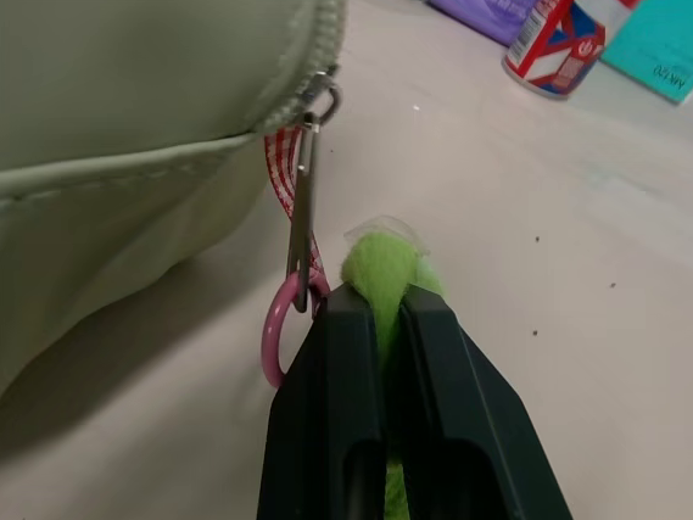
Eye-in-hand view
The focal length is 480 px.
1. please estimate depth for the spot at x=458, y=124
Tell me briefly.
Depth: 0.270 m.
2. Locate the green plush keychain with one point.
x=385, y=266
